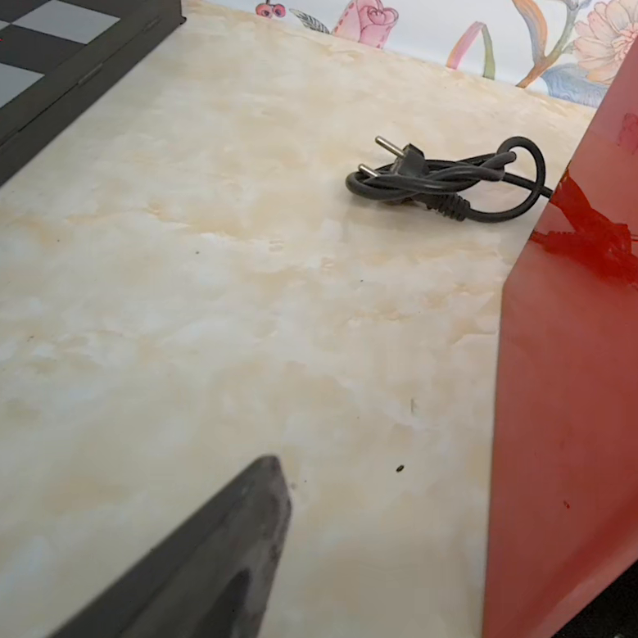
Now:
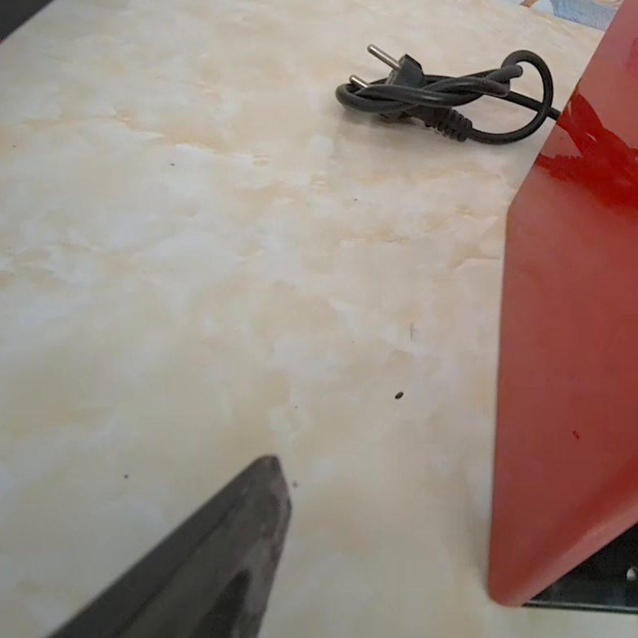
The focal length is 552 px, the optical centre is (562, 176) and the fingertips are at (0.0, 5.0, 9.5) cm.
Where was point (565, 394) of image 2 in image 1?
[555, 464]
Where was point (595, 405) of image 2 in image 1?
[585, 474]
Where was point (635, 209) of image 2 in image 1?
[625, 280]
